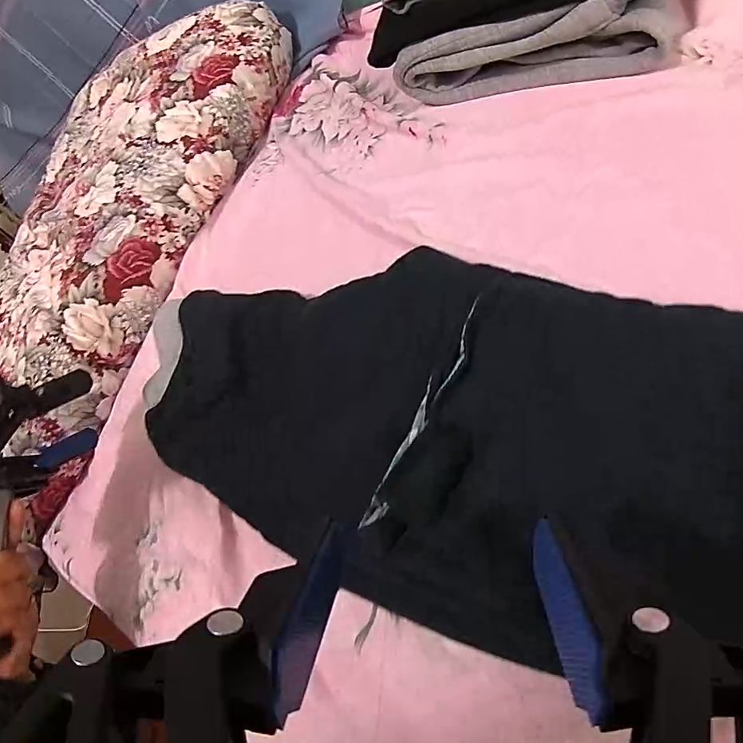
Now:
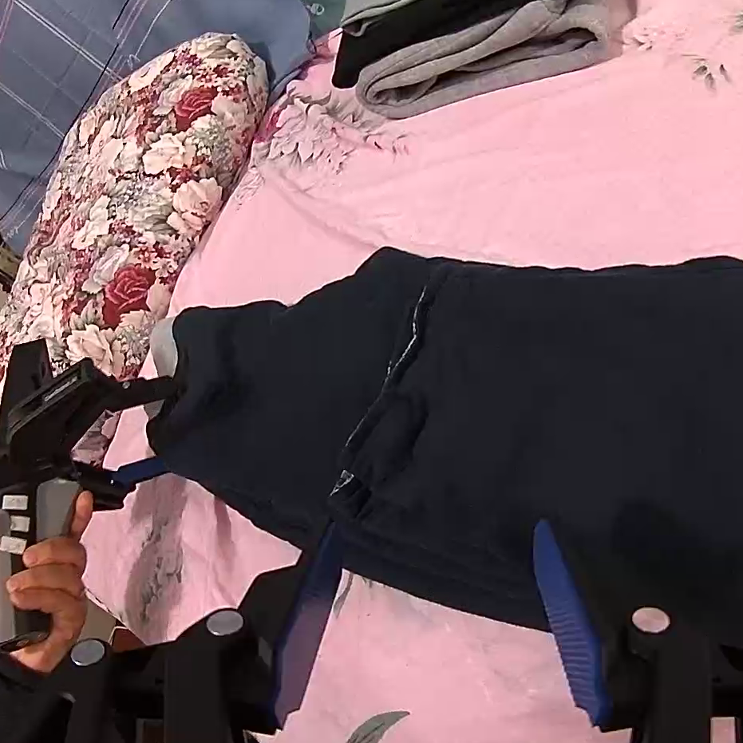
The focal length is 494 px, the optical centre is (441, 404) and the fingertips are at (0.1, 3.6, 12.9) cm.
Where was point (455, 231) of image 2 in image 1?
[499, 235]
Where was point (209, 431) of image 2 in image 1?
[214, 428]
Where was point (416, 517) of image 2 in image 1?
[455, 556]
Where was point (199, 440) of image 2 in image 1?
[203, 437]
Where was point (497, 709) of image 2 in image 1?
out of view
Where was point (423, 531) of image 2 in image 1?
[462, 572]
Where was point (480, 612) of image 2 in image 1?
[519, 660]
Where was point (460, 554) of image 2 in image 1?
[507, 604]
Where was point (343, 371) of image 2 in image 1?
[375, 383]
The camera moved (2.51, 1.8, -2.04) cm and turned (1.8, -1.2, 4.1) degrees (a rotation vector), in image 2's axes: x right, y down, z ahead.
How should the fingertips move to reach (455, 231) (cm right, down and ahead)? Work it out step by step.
Same point in image 1: (499, 235)
Lens distortion: small
Corrected for the turn = (499, 235) rotated by (-1.8, 1.2, -4.1) degrees = (497, 248)
Disparity in x = 497 − 455 = 42 px
Pixels from centre = 497 − 441 = 56 px
Depth = (focal length × move right − pixels from centre × move ahead) ÷ disparity = (494 × 2.51 − 56 × (-2.04)) ÷ 42 = (1239.94 − (-114.24)) ÷ 42 = 1354.18 ÷ 42 = 32.2 cm
Right of the camera ≈ 0.9 cm
Down from the camera ≈ -11.8 cm
Offset = (right, down, depth) − fingertips = (0.9, -11.8, 32.2) − (0.1, 3.6, 12.9) = (0.8, -15.4, 19.3) cm
Would the fingertips close on that exact spot? no
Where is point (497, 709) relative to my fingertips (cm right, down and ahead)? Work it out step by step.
Same point in image 1: out of view, so can't triangulate
Depth ≈ 16.2 cm
Right of the camera ≈ 2.1 cm
Down from the camera ≈ 11.7 cm
Offset = (right, down, depth) − fingertips = (2.1, 11.7, 16.2) − (0.1, 3.6, 12.9) = (2.0, 8.1, 3.3) cm
Would the fingertips close on that exact spot? no
